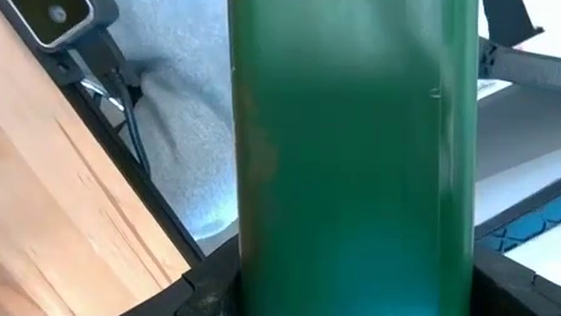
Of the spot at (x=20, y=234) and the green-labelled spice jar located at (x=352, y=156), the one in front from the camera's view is the green-labelled spice jar located at (x=352, y=156).
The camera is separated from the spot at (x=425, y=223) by seven centimetres.
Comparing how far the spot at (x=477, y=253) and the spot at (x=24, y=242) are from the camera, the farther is the spot at (x=24, y=242).
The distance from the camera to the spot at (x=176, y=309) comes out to six centimetres.
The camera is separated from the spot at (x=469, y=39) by six centimetres.
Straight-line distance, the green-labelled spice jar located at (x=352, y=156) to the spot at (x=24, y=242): twenty centimetres.
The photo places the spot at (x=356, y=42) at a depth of seven centimetres.
